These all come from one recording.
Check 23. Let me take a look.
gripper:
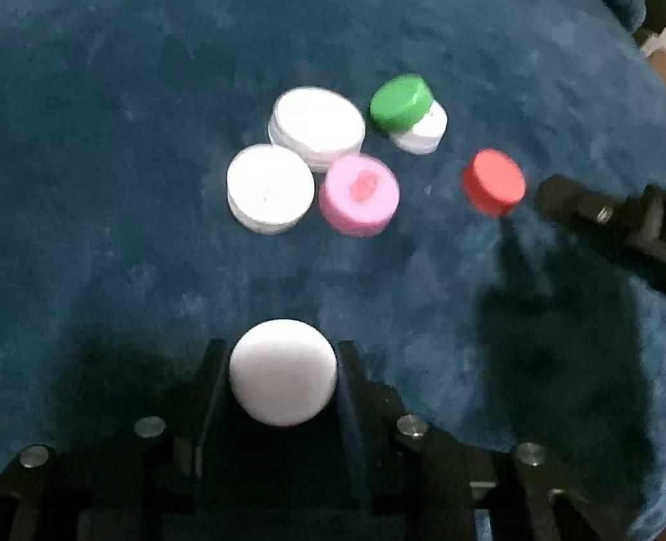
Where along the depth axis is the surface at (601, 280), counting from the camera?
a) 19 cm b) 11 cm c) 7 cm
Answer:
a)
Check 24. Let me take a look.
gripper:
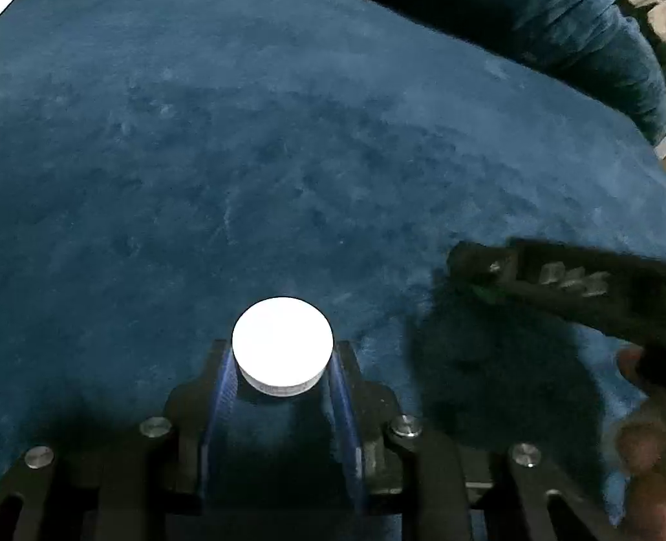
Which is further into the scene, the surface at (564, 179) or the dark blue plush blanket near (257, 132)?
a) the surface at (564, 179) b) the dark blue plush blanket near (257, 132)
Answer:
a)
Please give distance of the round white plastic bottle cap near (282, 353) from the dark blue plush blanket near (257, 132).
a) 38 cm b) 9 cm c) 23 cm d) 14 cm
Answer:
d)
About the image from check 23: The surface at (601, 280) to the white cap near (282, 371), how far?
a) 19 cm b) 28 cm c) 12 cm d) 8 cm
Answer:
a)
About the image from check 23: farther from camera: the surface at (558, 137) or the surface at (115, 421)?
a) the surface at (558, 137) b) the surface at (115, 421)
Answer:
a)
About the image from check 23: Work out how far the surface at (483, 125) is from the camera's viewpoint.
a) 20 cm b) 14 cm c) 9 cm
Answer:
a)
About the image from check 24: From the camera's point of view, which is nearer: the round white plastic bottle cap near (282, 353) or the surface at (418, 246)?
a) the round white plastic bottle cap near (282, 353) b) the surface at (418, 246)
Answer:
a)
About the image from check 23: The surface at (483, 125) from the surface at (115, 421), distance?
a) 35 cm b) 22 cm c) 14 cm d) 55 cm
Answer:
b)
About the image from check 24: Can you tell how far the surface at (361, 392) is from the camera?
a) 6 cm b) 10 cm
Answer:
b)
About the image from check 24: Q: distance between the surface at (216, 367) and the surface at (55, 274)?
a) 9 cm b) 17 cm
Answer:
a)
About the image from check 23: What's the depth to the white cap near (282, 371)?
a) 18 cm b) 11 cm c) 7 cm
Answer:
b)
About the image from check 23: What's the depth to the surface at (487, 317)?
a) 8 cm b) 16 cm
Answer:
b)
